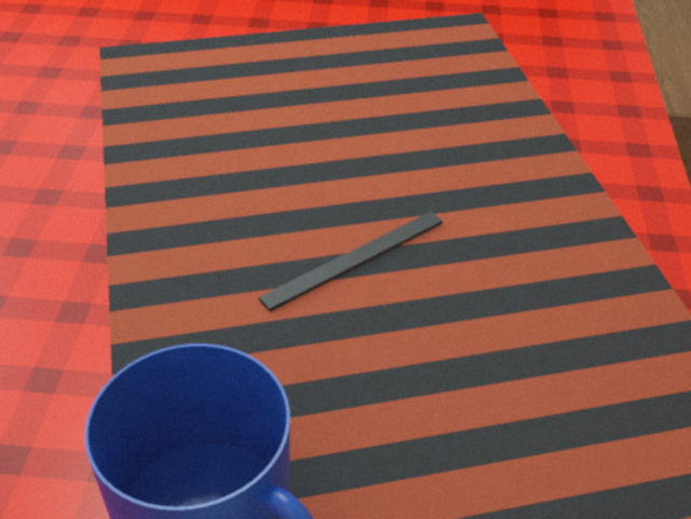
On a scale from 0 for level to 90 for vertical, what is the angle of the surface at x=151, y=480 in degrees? about 0°
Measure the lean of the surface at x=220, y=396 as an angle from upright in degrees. about 2°
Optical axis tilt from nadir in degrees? about 47°
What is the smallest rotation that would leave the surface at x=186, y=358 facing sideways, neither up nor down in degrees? about 1°
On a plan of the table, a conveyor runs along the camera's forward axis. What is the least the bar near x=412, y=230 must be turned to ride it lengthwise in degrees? about 52°
